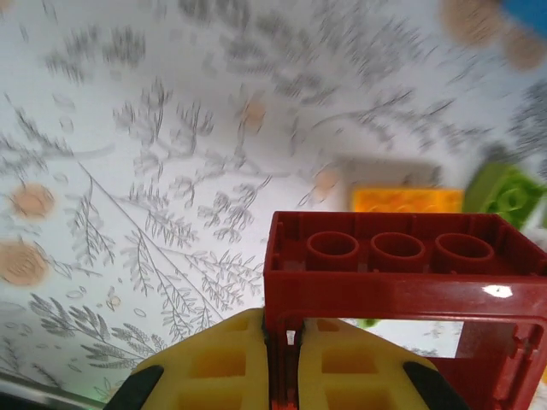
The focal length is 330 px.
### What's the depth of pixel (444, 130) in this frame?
Its depth is about 203 millimeters.

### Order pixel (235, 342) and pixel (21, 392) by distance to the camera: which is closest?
Looks like pixel (235, 342).

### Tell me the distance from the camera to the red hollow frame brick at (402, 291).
The depth is 68 millimeters.

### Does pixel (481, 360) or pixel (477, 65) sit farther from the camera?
pixel (477, 65)

